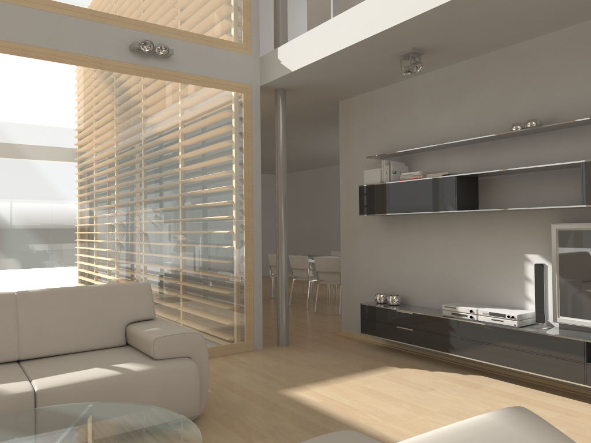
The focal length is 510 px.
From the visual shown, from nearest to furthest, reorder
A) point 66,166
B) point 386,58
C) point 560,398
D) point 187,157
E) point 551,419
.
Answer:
1. point 551,419
2. point 560,398
3. point 66,166
4. point 386,58
5. point 187,157

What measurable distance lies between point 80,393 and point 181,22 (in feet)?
11.3

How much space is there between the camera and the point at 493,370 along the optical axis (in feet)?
14.1

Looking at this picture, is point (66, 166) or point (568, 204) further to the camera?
point (66, 166)

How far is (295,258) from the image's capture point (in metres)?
8.01

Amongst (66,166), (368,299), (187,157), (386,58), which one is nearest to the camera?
(66,166)

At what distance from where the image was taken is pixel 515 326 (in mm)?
3879

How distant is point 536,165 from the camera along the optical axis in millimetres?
4002

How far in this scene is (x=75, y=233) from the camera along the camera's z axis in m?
4.22

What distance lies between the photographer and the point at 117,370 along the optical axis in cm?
294

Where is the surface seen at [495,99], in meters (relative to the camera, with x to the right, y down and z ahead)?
(1.68, -1.02, 4.29)

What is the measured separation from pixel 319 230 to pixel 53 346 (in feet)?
31.0

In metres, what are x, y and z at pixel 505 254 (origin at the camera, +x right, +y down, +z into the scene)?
(1.73, 0.27, 4.22)

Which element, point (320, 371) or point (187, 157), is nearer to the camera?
point (320, 371)

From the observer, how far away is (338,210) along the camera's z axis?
11.8 metres

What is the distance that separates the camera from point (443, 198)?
4360 mm

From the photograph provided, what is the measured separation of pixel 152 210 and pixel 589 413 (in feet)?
12.1

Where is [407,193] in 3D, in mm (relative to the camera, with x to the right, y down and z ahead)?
(1024, -257, 4695)

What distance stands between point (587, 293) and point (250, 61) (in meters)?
3.67

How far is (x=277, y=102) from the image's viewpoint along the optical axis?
5361 millimetres

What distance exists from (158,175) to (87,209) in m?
0.69

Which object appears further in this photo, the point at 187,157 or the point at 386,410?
the point at 187,157

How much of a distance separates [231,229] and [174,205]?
0.64 metres
